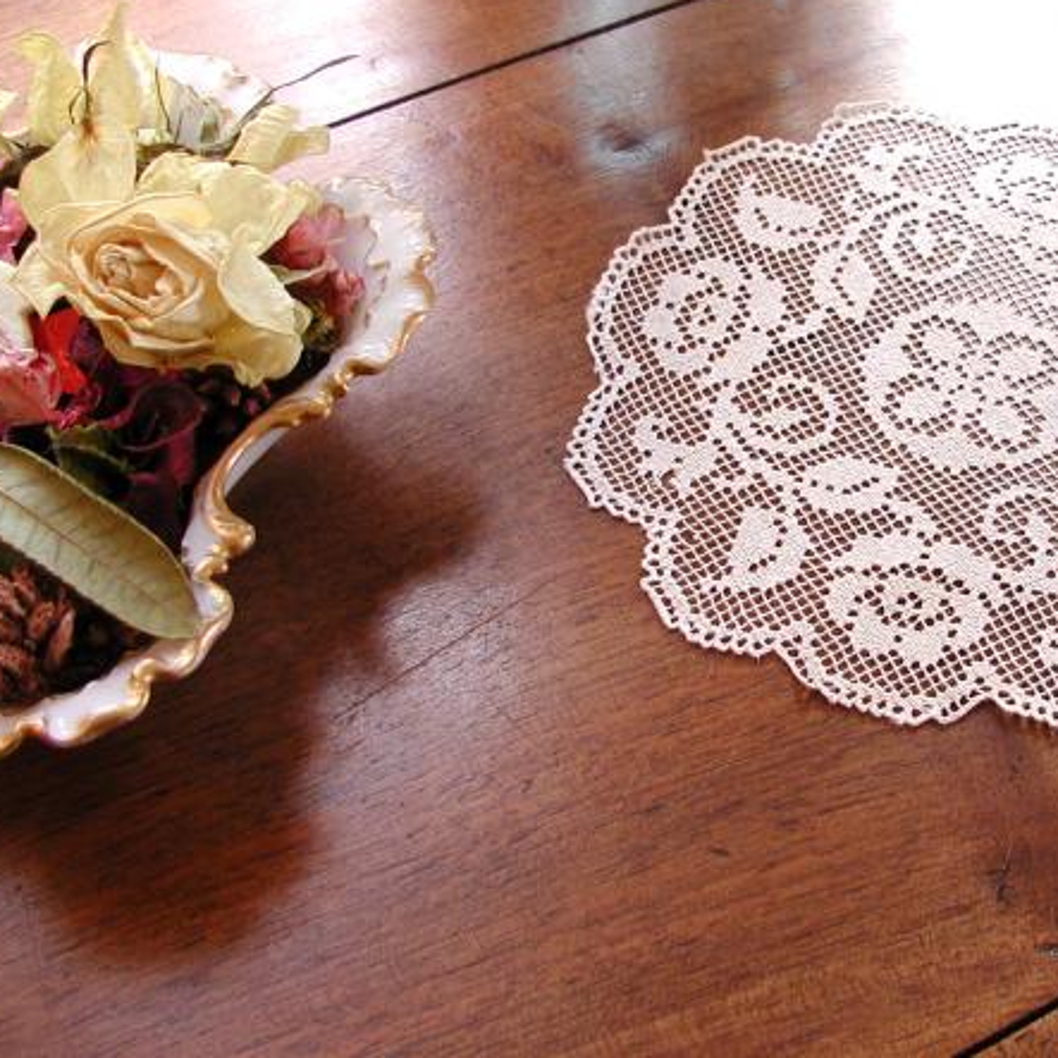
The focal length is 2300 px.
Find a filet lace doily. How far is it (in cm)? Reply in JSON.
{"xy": [970, 416], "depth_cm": 64.0}
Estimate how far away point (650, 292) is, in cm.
66.0
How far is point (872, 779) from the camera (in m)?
0.58
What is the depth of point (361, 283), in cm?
59.6
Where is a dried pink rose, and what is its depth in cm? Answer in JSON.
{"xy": [321, 261], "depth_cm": 58.6}
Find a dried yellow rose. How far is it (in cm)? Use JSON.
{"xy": [170, 261], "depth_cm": 54.4}
